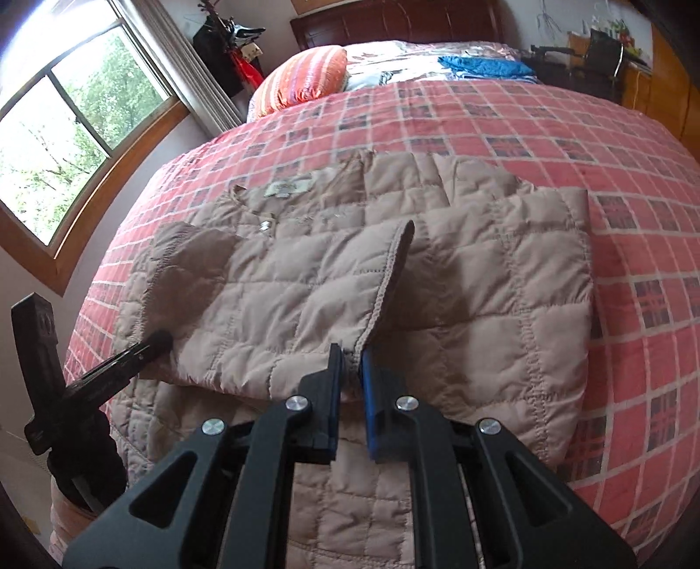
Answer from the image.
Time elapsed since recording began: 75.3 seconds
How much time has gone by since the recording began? 75.3 seconds have gone by since the recording began.
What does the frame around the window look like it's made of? Wood, at least the brown trim
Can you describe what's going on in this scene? A beige quilted jacket is spread out on a red plaid surface, with part of it folded over. Black gripper jaws reach in from the bottom and meet at the fabric, while another black gripper on the left holds the jacket too. Behind it are a bed with a dark headboard, a few bedding items and a window showing green trees.
What distance is the spot at pixel (468, 440) from the camera at (centimeters)? 6.6
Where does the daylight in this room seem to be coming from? The window on the left
How far are the spot at pixel (417, 344) and the striped pillow @ (301, 79) from each other (centimeters)? 135.6
